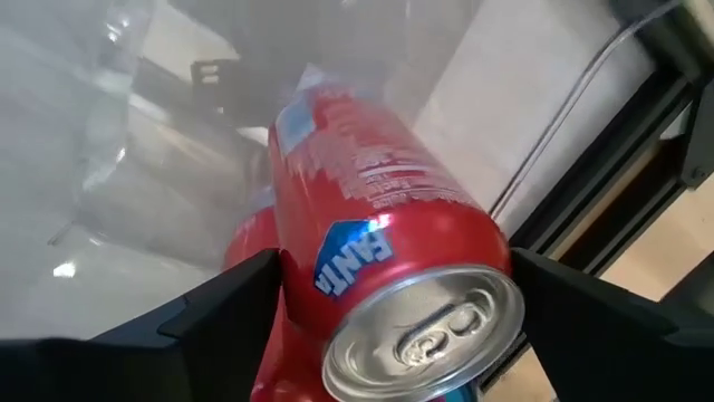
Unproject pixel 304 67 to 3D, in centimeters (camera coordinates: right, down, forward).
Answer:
(-3.0, -6.6, 17.8)

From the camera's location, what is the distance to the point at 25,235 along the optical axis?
18.3 cm

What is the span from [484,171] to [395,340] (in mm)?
165

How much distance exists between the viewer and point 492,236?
9.0cm

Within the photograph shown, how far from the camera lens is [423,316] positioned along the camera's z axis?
88 millimetres

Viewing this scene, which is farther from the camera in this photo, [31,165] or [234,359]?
[31,165]

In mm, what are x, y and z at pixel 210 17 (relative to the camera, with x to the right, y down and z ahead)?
(-69, -82, 160)

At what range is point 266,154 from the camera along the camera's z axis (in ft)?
0.634

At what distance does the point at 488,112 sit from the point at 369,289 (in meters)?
0.168

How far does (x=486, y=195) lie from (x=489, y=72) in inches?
3.12

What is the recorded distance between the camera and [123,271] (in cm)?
20.4

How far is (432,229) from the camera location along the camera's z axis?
8.2 cm

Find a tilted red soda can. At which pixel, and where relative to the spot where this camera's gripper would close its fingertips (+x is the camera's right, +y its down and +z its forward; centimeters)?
(379, 225), offset (-0.7, -1.3, -2.7)

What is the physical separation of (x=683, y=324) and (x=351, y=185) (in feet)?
0.233

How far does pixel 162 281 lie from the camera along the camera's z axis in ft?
0.699

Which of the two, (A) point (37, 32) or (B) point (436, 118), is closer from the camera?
(A) point (37, 32)

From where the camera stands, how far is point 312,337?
0.283 feet

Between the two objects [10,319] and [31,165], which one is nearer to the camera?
[31,165]
